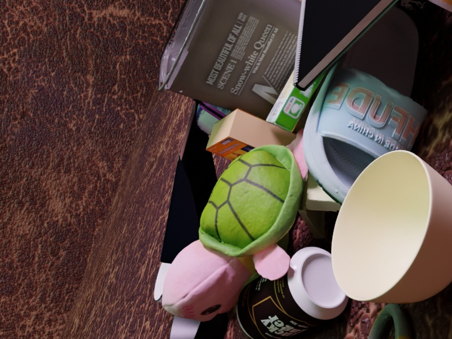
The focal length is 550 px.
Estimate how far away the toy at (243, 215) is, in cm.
58.6
